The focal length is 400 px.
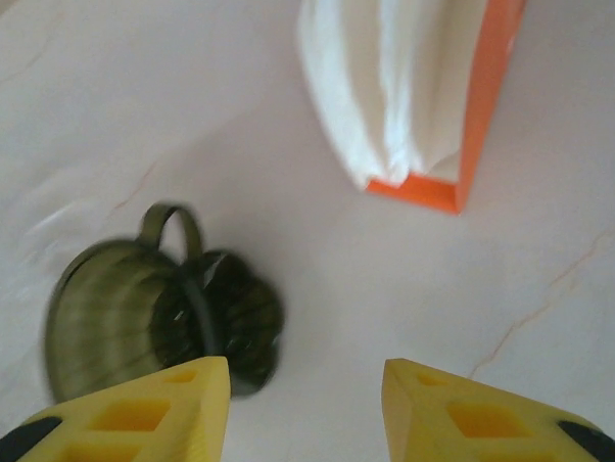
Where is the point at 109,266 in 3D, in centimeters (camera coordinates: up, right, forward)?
(-1.8, -9.9, 19.8)

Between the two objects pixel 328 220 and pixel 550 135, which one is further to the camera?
pixel 328 220

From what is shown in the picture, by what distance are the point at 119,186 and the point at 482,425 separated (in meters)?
0.29

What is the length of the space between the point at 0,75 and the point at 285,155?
300mm

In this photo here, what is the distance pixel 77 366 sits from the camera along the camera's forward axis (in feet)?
0.67

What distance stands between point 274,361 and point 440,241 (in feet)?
0.39

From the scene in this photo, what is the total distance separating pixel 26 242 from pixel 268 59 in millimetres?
253

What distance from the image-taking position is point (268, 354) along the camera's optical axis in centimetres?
23.4

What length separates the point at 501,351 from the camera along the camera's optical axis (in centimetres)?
19.8

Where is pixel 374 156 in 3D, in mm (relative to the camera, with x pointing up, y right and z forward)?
(36, 32, 195)

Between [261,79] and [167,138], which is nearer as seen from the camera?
[261,79]

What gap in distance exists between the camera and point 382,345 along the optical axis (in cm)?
21.9

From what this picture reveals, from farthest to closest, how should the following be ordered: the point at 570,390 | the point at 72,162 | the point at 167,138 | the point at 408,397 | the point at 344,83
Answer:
the point at 72,162 > the point at 167,138 > the point at 570,390 > the point at 344,83 > the point at 408,397

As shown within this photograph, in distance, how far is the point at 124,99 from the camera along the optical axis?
0.980ft

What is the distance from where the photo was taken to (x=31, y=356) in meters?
0.32

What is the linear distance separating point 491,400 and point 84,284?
19.4 centimetres

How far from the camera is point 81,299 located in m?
0.20

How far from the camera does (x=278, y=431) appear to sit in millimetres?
238

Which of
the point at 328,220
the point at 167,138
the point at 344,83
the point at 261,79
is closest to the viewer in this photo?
the point at 344,83

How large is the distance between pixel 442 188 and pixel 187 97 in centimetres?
18.2

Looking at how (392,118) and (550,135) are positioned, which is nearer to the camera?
(392,118)

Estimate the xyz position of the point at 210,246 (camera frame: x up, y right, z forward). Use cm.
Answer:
(-1.0, -6.3, 26.3)

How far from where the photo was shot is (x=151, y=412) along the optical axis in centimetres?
7.1
